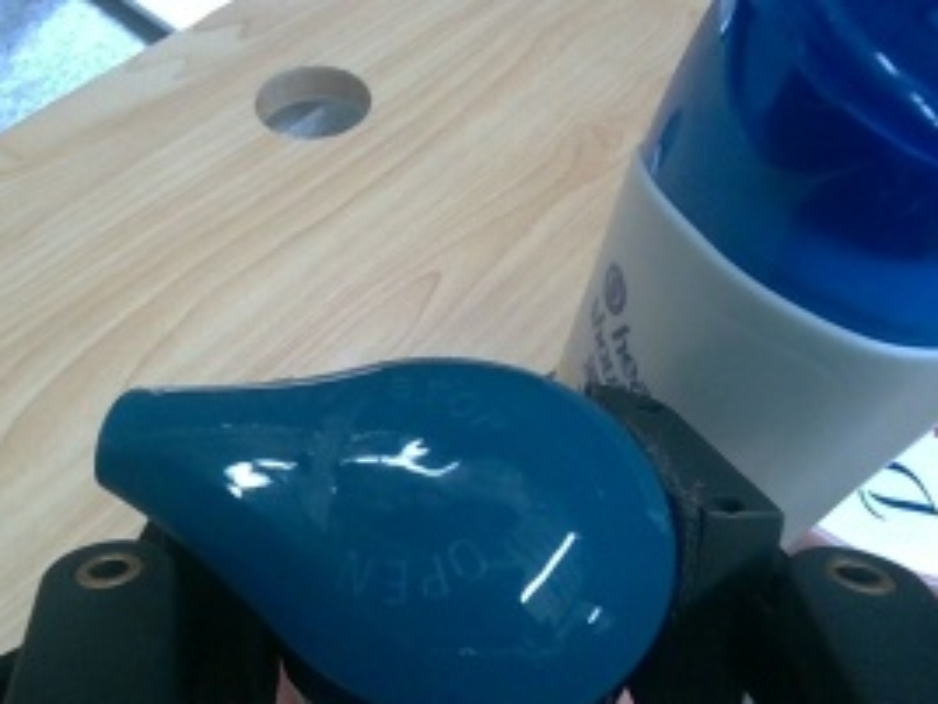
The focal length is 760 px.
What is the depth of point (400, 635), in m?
0.069
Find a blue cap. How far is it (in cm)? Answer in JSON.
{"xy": [880, 145], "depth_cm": 6.3}
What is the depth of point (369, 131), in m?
0.313
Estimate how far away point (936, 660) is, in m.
0.061
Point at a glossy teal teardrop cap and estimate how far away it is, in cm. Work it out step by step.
Location: (414, 499)
Endpoints: (278, 635), (548, 379)
Size in the image = √((548 - 278)² + (635 - 379)²) = 372 px
Real size ≈ 3.8 cm
Distance from the camera = focal length × real size / size in the image = 760 × 3.8 / 372 = 7.8 cm
